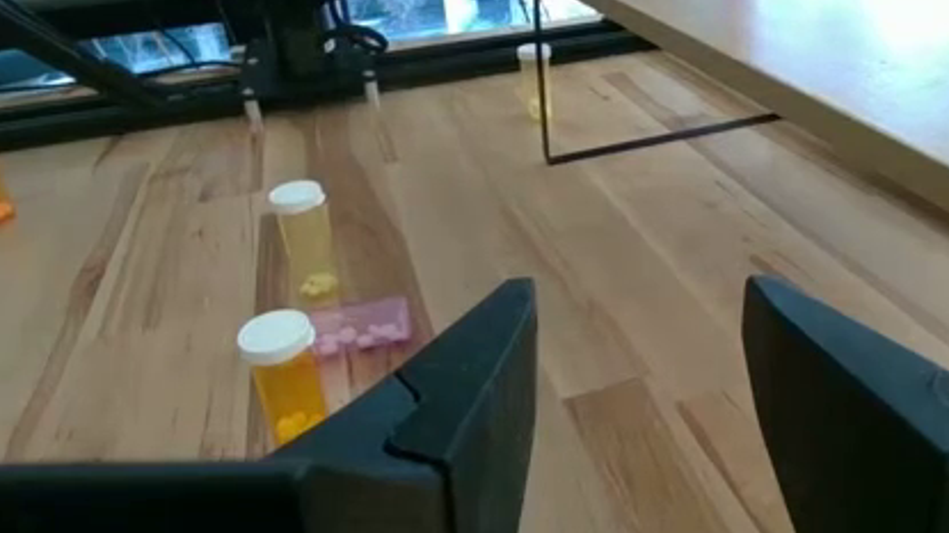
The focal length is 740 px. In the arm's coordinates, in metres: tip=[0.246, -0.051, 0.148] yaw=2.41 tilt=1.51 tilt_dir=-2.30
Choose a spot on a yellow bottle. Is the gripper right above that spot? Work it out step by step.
Yellow bottle: pixel (275, 337)
Going straight down, the gripper lands: below the image
Offset right in the image: about -0.129 m
Offset up in the image: about 0.134 m
Image right, in the arm's axes = (cos(yaw), sin(yaw)) = (cos(2.41), sin(2.41)) = (-0.744, 0.668)
Image up, in the arm's axes = (-sin(yaw), cos(yaw)) = (-0.668, -0.744)
Move = offset right * image right + offset up * image up = -0.129 * (-0.744, 0.668) + 0.134 * (-0.668, -0.744) = (0.006, -0.186) m
New position = tip + move = (0.246, -0.051) + (0.006, -0.186) = (0.252, -0.237) m
Distance to move = sqrt(0.006^2 + (-0.186)^2) = 0.186 m
Lined up (within 0.02 m)? 0.186 >= 0.02, so no
